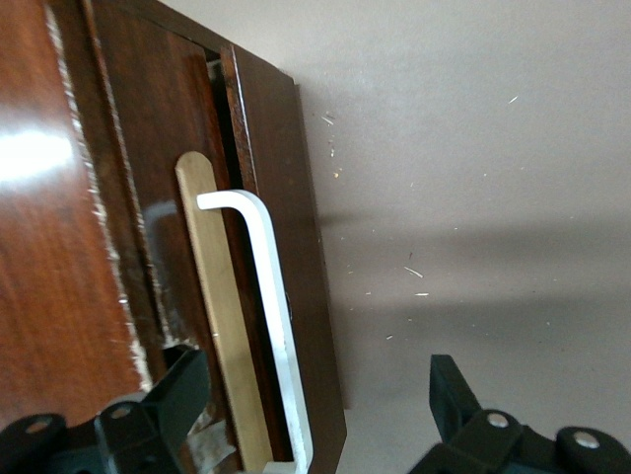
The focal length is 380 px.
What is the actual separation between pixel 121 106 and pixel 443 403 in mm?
158

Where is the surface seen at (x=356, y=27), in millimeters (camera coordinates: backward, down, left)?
(-289, -163, -29)

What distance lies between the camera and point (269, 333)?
0.631 feet

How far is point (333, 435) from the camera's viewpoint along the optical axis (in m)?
0.321

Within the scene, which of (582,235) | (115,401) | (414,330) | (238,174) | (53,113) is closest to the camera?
(53,113)

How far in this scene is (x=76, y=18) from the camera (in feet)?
0.430

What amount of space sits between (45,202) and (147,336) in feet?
0.205

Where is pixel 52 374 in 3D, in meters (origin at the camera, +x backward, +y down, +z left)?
(-0.161, 0.057, 0.113)

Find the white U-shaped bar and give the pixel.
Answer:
(266, 297)

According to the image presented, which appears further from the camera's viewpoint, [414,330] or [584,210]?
[414,330]

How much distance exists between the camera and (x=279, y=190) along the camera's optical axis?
25.4cm

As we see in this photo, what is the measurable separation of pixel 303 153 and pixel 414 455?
11.69 inches

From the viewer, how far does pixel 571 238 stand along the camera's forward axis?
0.281 meters

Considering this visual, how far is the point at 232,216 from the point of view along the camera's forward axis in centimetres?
20.4

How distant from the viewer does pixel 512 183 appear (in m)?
0.284

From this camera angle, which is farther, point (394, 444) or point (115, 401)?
point (394, 444)

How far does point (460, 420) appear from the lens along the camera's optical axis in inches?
4.39

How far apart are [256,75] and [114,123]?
4.73 inches
